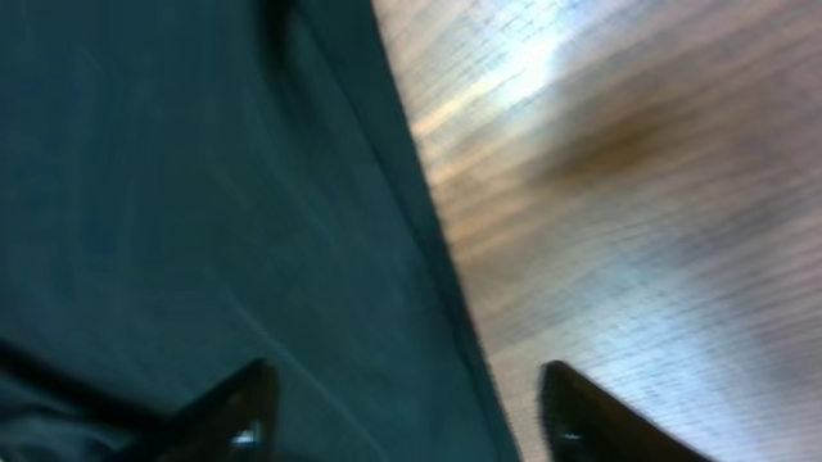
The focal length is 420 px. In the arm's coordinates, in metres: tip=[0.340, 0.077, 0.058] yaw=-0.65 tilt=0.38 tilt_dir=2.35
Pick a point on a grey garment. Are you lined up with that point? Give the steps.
Grey garment: at (221, 238)
Spot straight below the gripper: (475, 261)
Offset right in the image ≈ -0.127 m
Offset up in the image ≈ -0.012 m, ignoring height (the point only appears above the landing spot because of the viewpoint)
Image right, in the arm's axes = (cos(yaw), sin(yaw)) = (cos(-0.65), sin(-0.65)) = (0.796, -0.605)
Image up, in the arm's axes = (-sin(yaw), cos(yaw)) = (0.605, 0.796)
Move = offset right × image right + offset up × image up = -0.127 × (0.796, -0.605) + (-0.012) × (0.605, 0.796) = (-0.108, 0.067) m
New position = tip + move = (0.340, 0.077) + (-0.108, 0.067) = (0.232, 0.144) m
Length of the move = √((-0.108)² + 0.067²) = 0.127 m
Lined up (within 0.02 m)? 0.127 ≥ 0.02, so no
